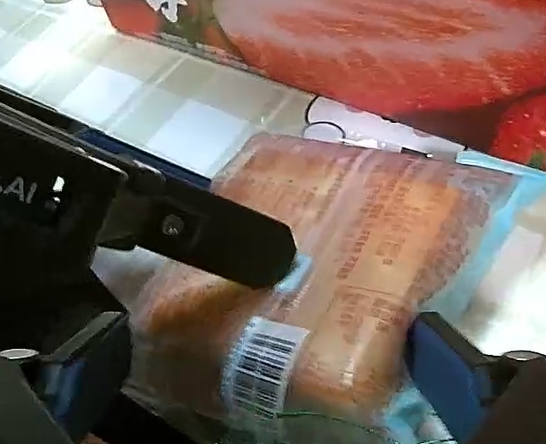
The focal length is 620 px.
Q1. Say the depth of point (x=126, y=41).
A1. approximately 0.329 metres

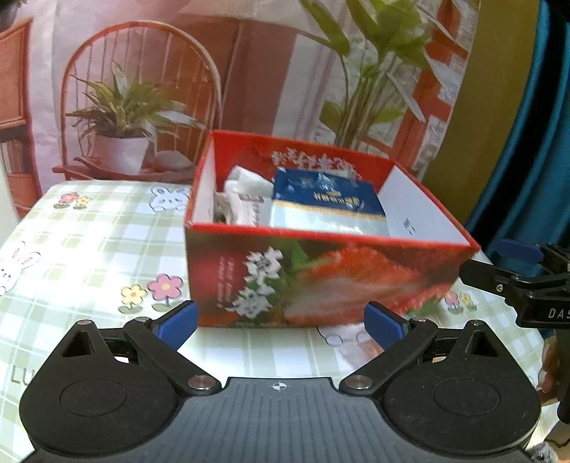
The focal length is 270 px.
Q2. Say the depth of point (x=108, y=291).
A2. approximately 0.262 metres

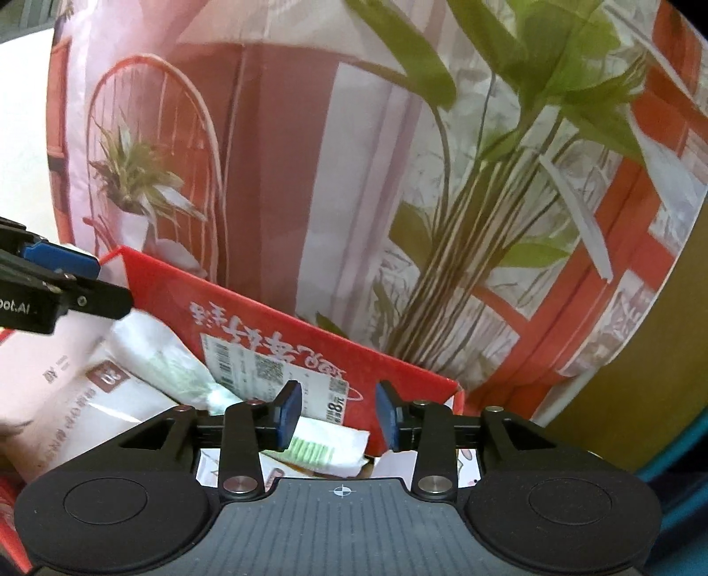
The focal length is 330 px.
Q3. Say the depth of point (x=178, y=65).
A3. approximately 0.296 metres

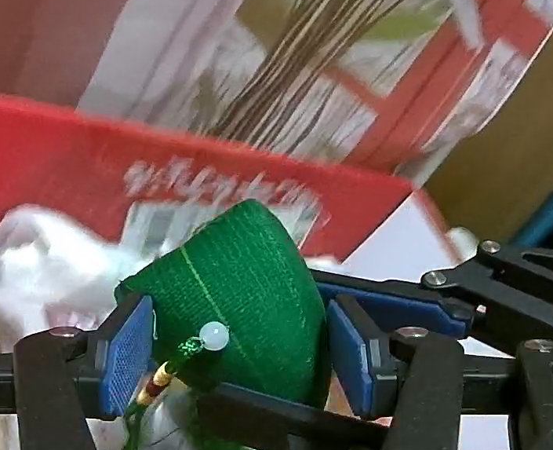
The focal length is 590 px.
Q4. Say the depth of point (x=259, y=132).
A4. approximately 0.543 metres

